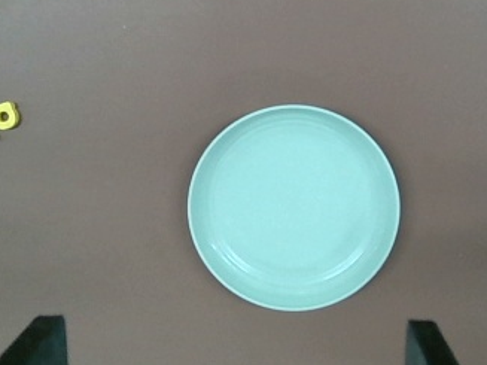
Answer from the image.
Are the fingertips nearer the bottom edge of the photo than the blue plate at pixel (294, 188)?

Yes.

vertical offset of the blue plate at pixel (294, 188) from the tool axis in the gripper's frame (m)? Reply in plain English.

It's 0.048 metres down.

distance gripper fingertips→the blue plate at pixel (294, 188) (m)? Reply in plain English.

My estimate: 0.392 metres.

